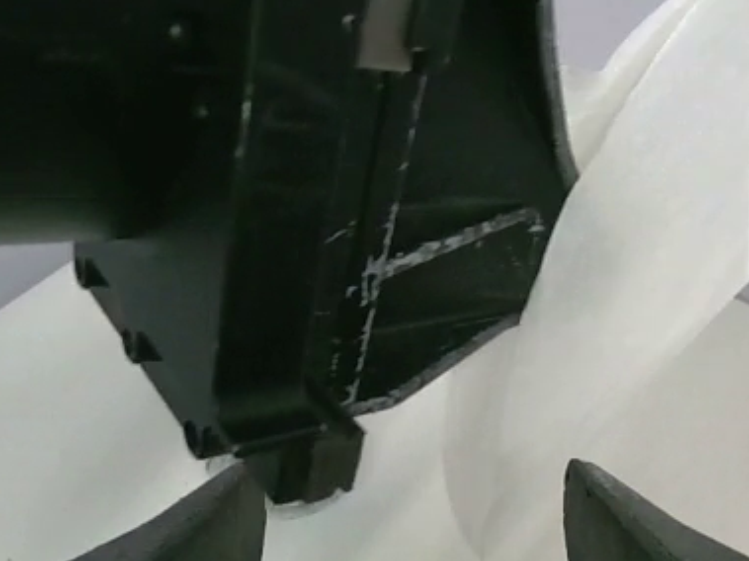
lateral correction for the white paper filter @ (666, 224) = right
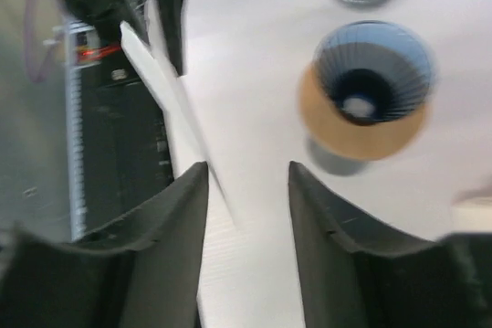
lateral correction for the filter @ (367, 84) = right
